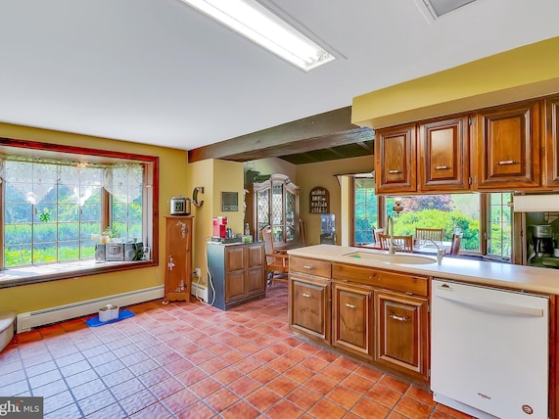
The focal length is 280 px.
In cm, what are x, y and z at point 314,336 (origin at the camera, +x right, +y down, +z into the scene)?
(35, 124, 274)

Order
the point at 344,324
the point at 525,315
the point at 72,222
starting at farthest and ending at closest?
the point at 72,222, the point at 344,324, the point at 525,315

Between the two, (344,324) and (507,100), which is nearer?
(507,100)

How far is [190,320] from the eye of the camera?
136 inches

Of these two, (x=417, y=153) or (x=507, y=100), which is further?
(x=417, y=153)

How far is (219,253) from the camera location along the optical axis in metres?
3.84

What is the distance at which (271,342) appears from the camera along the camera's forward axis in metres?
2.87

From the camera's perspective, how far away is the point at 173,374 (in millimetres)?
2334

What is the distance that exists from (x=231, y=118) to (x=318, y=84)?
1173 mm

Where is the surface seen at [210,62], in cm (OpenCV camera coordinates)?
(-43, -93, 180)

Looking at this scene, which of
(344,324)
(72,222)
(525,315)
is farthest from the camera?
(72,222)

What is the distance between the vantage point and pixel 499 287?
1713 mm

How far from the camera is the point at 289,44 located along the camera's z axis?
5.39 feet

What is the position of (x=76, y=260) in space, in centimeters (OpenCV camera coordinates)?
(-280, 71, 400)

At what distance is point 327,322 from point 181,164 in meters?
3.27

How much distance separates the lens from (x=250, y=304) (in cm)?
401

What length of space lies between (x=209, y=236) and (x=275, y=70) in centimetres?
286

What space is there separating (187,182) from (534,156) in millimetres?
4200

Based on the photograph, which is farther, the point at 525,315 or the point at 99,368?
the point at 99,368

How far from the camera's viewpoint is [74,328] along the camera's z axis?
3.28 m

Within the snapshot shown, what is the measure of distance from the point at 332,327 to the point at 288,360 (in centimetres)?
49

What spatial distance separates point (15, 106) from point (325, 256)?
3.12 metres

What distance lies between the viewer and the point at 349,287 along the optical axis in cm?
245
